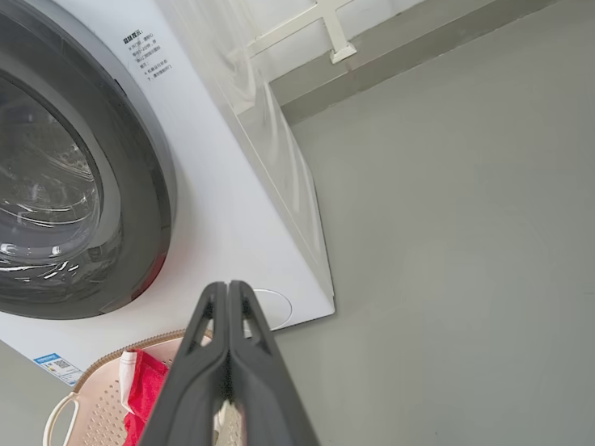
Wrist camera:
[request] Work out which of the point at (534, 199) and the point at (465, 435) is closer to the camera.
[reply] point at (465, 435)
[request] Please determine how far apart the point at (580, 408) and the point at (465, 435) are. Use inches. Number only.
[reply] 4.6
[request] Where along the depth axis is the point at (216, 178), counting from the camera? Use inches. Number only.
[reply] 18.8
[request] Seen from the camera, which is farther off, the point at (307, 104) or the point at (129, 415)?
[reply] point at (307, 104)
